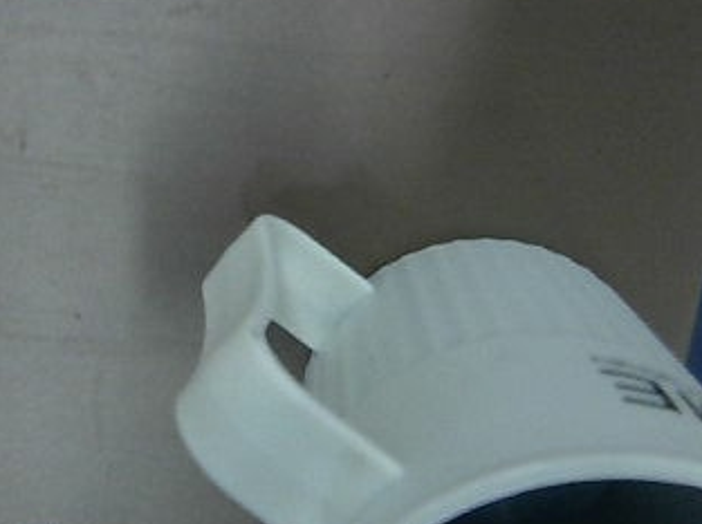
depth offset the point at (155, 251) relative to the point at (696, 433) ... 7.3 cm
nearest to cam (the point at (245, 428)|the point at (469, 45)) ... the point at (245, 428)
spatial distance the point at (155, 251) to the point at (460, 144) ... 6.8 cm
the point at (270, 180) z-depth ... 21.5 cm
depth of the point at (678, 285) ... 22.8 cm
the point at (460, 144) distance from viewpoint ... 21.5 cm
